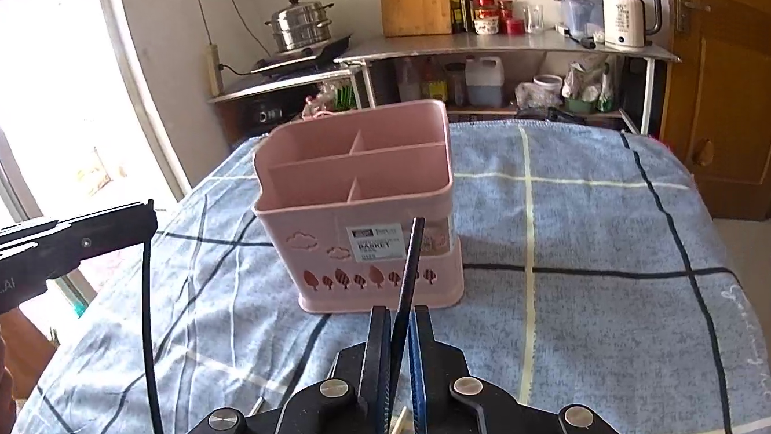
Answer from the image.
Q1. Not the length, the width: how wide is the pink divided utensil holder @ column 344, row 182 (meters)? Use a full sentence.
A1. Width-wise, the pink divided utensil holder @ column 344, row 182 comes in at 0.135 m.

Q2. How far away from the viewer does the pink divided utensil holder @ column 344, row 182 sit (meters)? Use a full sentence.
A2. Measured from the camera, the pink divided utensil holder @ column 344, row 182 is 0.271 m away.

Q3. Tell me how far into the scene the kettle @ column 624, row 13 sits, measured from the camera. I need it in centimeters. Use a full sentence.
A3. From the viewpoint of this photo, the kettle @ column 624, row 13 is 77.3 cm away.

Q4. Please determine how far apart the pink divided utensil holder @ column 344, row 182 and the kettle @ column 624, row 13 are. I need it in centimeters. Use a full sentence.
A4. The direct distance between the pink divided utensil holder @ column 344, row 182 and the kettle @ column 624, row 13 works out to 108.8 cm.

